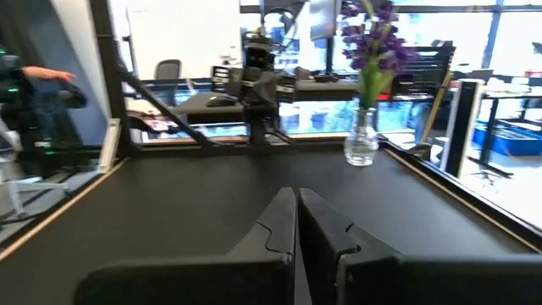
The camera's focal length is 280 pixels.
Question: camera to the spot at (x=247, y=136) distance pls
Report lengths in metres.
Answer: 0.82 m.

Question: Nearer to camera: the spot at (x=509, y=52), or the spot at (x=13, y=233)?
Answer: The spot at (x=13, y=233).

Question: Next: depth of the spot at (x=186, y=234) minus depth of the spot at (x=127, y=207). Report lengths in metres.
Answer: -0.07 m.

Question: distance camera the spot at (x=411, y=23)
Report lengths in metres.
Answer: 3.49 m.

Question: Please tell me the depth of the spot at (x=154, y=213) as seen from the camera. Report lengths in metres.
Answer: 0.46 m.

